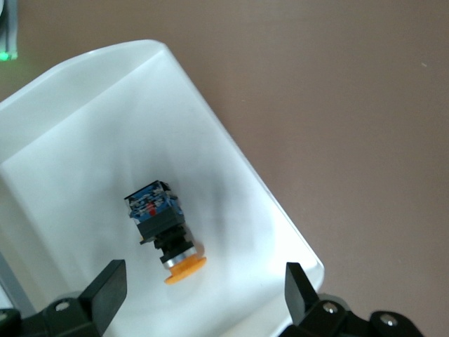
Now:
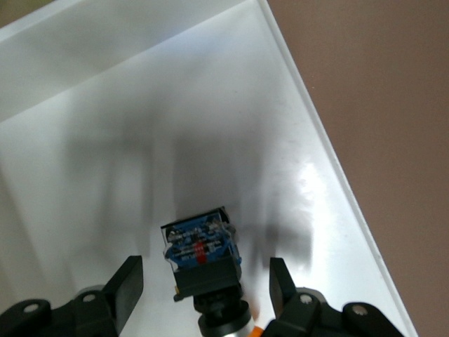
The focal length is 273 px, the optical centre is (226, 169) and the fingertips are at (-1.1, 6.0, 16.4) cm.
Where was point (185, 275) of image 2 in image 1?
[144, 225]
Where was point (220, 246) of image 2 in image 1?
[162, 201]
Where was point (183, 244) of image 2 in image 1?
[140, 206]
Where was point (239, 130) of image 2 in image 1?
[168, 132]
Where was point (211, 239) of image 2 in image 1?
[156, 199]
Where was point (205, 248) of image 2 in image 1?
[154, 205]
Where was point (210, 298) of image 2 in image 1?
[162, 236]
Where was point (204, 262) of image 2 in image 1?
[154, 214]
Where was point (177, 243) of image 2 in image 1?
[136, 206]
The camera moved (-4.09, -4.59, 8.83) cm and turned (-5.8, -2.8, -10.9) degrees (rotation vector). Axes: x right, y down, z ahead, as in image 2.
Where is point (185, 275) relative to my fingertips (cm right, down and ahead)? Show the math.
In image 1: (144, 225)
Lens distortion: small
Without the rotation = (144, 225) rotated by (5.8, 2.8, 10.9) degrees = (153, 182)
Shift in y = 182 - 275 = -93 px
Pixels from centre = 182 - 169 = 13 px
Depth = (focal length * move down - pixels from centre * move ahead) / shift = (273 * (-4.59) - 13 * 8.83) / (-93) = (-1253.07 - 114.79) / (-93) = -1367.86 / (-93) = 14.7 cm
Right of the camera = (x - centre x) * depth / focal length = (185 - 226) * 14.7 / 273 = -2.2 cm
Down from the camera = (y - centre y) * depth / focal length = (275 - 169) * 14.7 / 273 = 5.7 cm
From the fingertips = (right, down, depth) - fingertips = (-2.2, 5.7, 14.7) - (-1.1, 6.0, 16.4) = (-1.1, -0.3, -1.7) cm
If I closed now, would that point be between the fingertips? yes
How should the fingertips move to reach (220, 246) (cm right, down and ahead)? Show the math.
In image 1: (162, 201)
Lens distortion: small
Without the rotation = (162, 201) rotated by (5.8, 2.8, 10.9) degrees = (174, 162)
Shift in y = 162 - 246 = -84 px
Pixels from centre = 162 - 169 = -7 px
Depth = (focal length * move down - pixels from centre * move ahead) / shift = (273 * (-4.59) - (-7) * 8.83) / (-84) = (-1253.07 - (-61.81)) / (-84) = -1191.26 / (-84) = 14.2 cm
Right of the camera = (x - centre x) * depth / focal length = (220 - 226) * 14.2 / 273 = -0.3 cm
Down from the camera = (y - centre y) * depth / focal length = (246 - 169) * 14.2 / 273 = 4.0 cm
From the fingertips = (right, down, depth) - fingertips = (-0.3, 4.0, 14.2) - (-1.1, 6.0, 16.4) = (0.8, -2.0, -2.2) cm
If I closed now, would that point be between the fingertips? no
